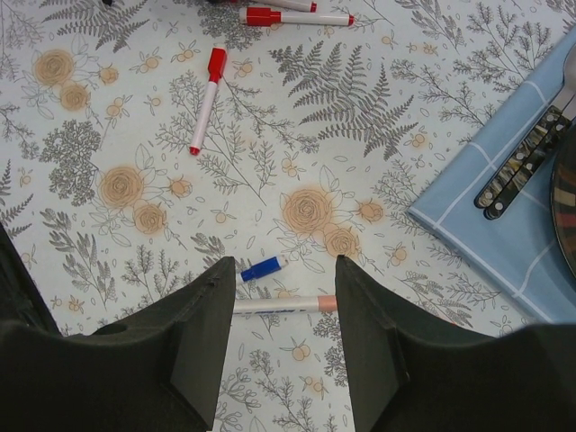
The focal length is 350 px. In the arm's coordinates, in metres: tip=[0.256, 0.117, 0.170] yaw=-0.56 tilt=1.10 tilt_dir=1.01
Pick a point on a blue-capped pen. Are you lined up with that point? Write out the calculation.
Blue-capped pen: at (263, 269)
Spot straight below the gripper: (289, 283)
Offset right in the picture ≈ -0.021 m
Offset up in the picture ≈ 0.011 m
Picture right, in the arm's axes = (cos(yaw), sin(yaw)) = (cos(-0.56), sin(-0.56)) = (0.847, -0.531)
Picture up, in the arm's axes = (-sin(yaw), cos(yaw)) = (0.531, 0.847)
Move = offset right × picture right + offset up × picture up = -0.021 × (0.847, -0.531) + 0.011 × (0.531, 0.847) = (-0.012, 0.020) m
Goal = tip + move = (0.256, 0.117) + (-0.012, 0.020) = (0.244, 0.137) m
Distance to move = √((-0.012)² + 0.020²) = 0.023 m
Lined up (within 0.02 m)? 0.023 ≥ 0.02, so no
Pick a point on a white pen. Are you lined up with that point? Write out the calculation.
White pen: at (263, 17)
Spot straight below the gripper: (289, 283)
Offset right in the picture ≈ -0.026 m
Offset up in the picture ≈ 0.252 m
Picture right, in the arm's axes = (cos(yaw), sin(yaw)) = (cos(-0.56), sin(-0.56)) = (0.847, -0.531)
Picture up, in the arm's axes = (-sin(yaw), cos(yaw)) = (0.531, 0.847)
Move = offset right × picture right + offset up × picture up = -0.026 × (0.847, -0.531) + 0.252 × (0.531, 0.847) = (0.112, 0.227) m
Goal = tip + move = (0.256, 0.117) + (0.112, 0.227) = (0.368, 0.344) m
Distance to move = √(0.112² + 0.227²) = 0.253 m
Lined up (within 0.02 m)? 0.253 ≥ 0.02, so no
